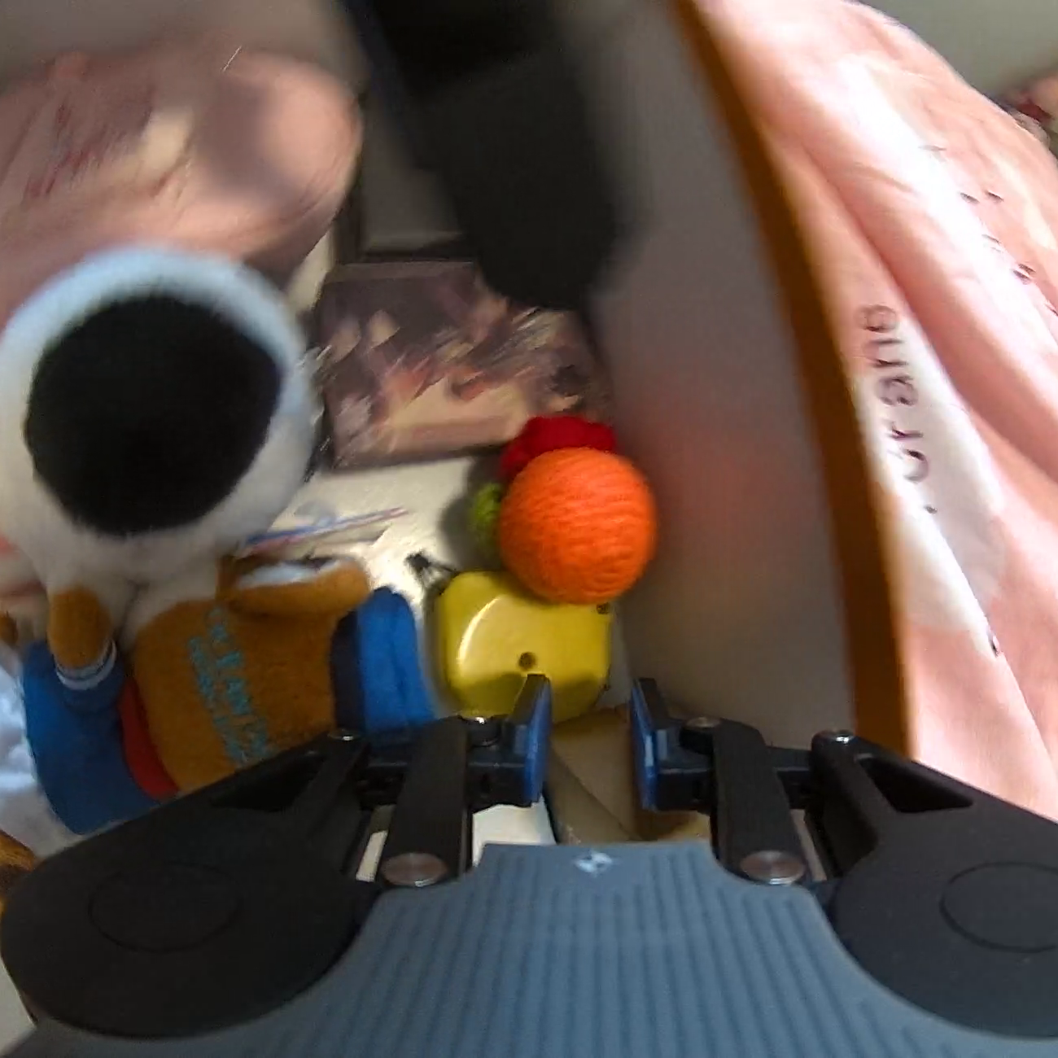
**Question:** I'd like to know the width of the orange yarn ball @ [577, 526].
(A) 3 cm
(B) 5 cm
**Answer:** B

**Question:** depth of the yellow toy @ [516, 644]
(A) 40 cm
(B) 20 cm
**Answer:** B

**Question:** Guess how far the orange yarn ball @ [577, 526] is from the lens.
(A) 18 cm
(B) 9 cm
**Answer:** A

